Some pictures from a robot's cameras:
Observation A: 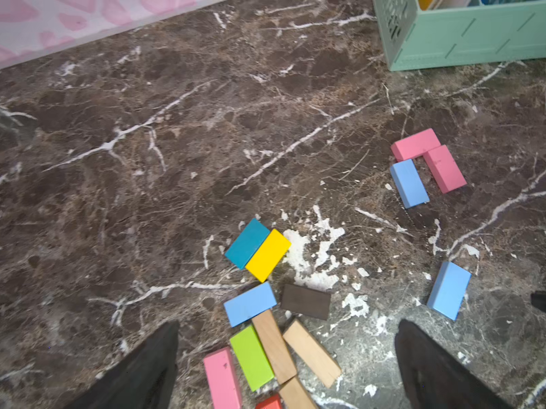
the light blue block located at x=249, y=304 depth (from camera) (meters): 0.29
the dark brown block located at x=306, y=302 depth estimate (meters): 0.28
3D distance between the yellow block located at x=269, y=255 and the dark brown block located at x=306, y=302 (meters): 0.07
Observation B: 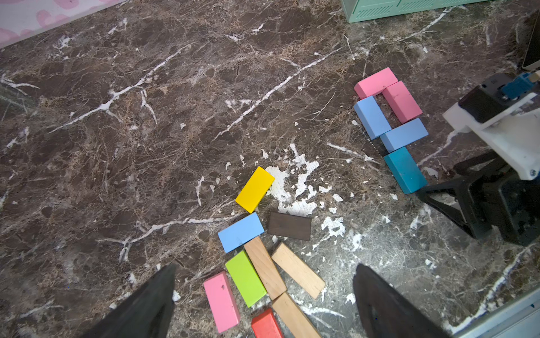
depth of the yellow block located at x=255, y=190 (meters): 0.28
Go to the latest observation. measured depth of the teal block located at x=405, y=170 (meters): 0.28
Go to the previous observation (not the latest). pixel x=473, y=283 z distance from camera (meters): 0.29
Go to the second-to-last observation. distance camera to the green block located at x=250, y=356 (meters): 0.27
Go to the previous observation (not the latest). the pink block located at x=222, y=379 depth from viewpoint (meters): 0.27
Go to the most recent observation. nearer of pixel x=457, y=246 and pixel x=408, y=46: pixel x=457, y=246
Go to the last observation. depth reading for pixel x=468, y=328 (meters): 0.25
